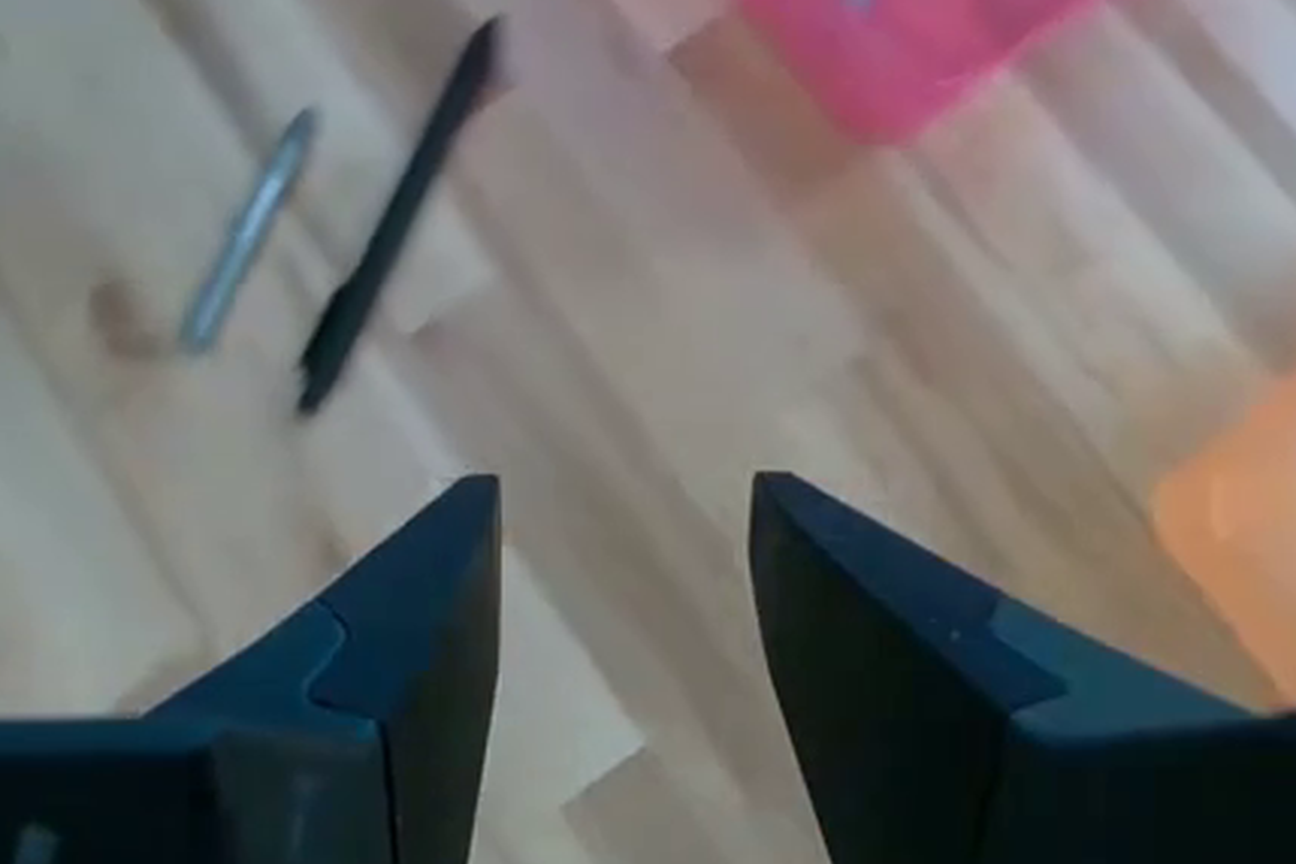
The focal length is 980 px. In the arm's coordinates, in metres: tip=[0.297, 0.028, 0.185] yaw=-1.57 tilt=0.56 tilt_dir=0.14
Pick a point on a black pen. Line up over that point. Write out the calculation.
Black pen: at (348, 312)
Spot straight below the gripper: (635, 533)
Gap right in the picture: about -0.090 m
Gap up in the picture: about 0.068 m
Picture right, in the arm's axes = (cos(yaw), sin(yaw)) = (cos(-1.57), sin(-1.57)) = (0.001, -1.000)
Picture up, in the arm's axes = (-sin(yaw), cos(yaw)) = (1.000, 0.001)
Move = gap right * picture right + gap up * picture up = -0.090 * (0.001, -1.000) + 0.068 * (1.000, 0.001) = (0.068, 0.090) m
Goal = tip + move = (0.297, 0.028) + (0.068, 0.090) = (0.365, 0.118) m
Distance to move = sqrt(0.068^2 + 0.090^2) = 0.113 m
Lined up already (within 0.02 m)? 0.113 >= 0.02, so no
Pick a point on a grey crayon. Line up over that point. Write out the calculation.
Grey crayon: at (206, 315)
Spot straight below the gripper: (635, 533)
Gap right in the picture: about -0.137 m
Gap up in the picture: about 0.068 m
Picture right, in the arm's axes = (cos(yaw), sin(yaw)) = (cos(-1.57), sin(-1.57)) = (0.001, -1.000)
Picture up, in the arm's axes = (-sin(yaw), cos(yaw)) = (1.000, 0.001)
Move = gap right * picture right + gap up * picture up = -0.137 * (0.001, -1.000) + 0.068 * (1.000, 0.001) = (0.068, 0.137) m
Goal = tip + move = (0.297, 0.028) + (0.068, 0.137) = (0.365, 0.165) m
Distance to move = sqrt(0.068^2 + 0.137^2) = 0.153 m
Lined up already (within 0.02 m)? 0.153 >= 0.02, so no
